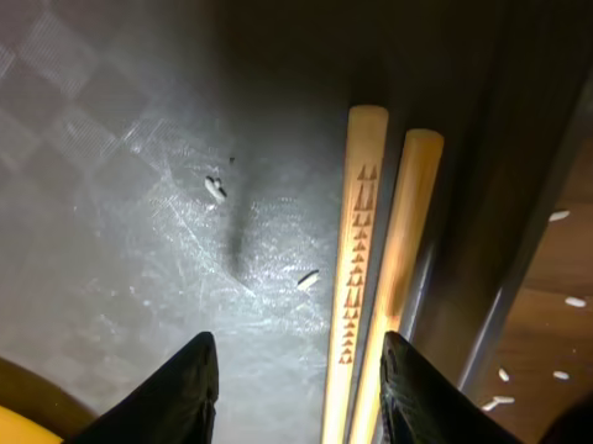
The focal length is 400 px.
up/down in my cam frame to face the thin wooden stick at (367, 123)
Up
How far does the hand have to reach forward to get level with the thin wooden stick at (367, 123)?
About 0.4 inches
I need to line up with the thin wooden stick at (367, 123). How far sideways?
0.6 inches right
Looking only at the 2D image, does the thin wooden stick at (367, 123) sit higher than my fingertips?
Yes
